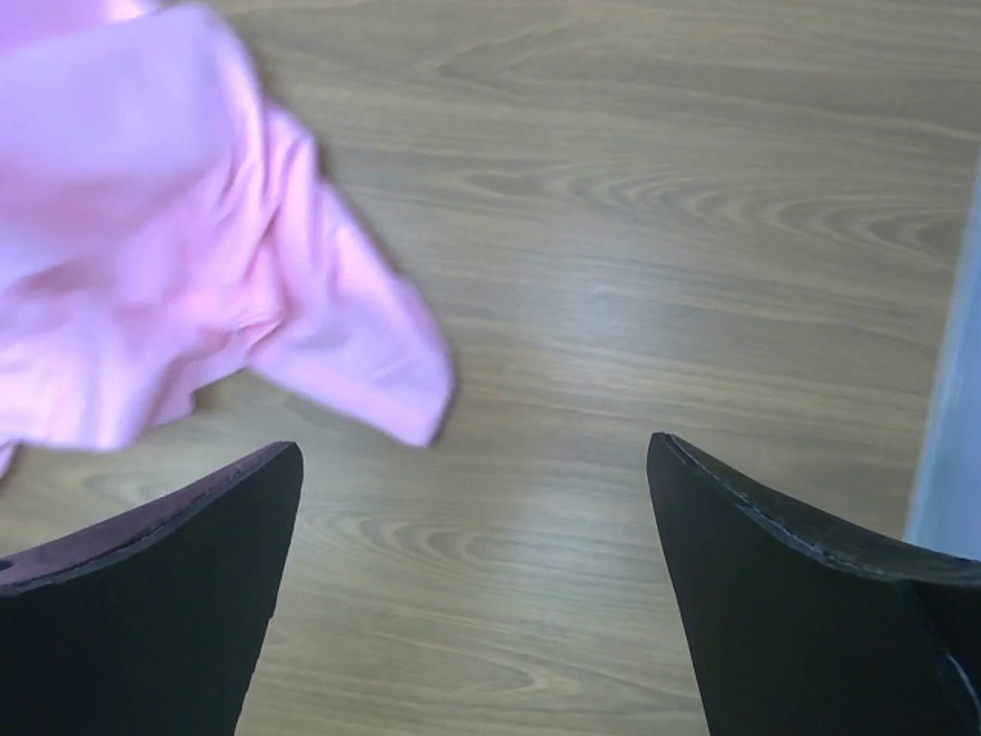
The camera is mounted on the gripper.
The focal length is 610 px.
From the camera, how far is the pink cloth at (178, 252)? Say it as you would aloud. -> fourteen inches
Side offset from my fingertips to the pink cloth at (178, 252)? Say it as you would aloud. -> left by seven inches
